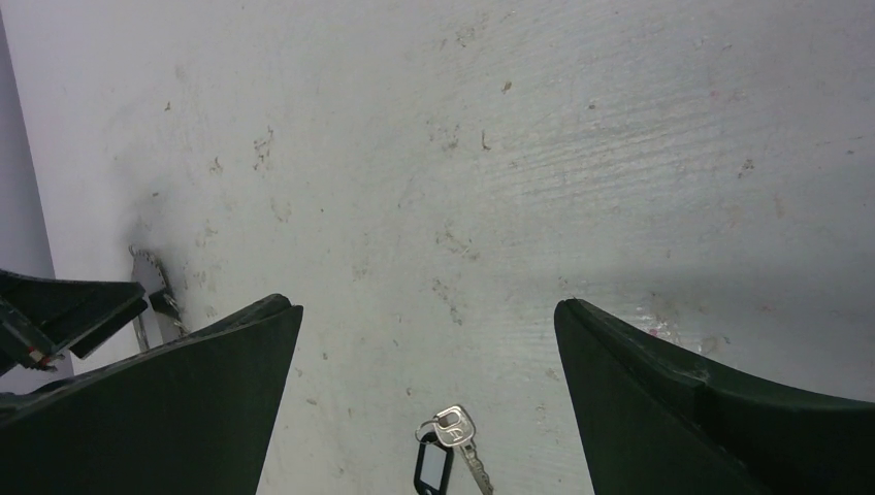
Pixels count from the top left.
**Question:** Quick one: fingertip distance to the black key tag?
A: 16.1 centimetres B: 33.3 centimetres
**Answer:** A

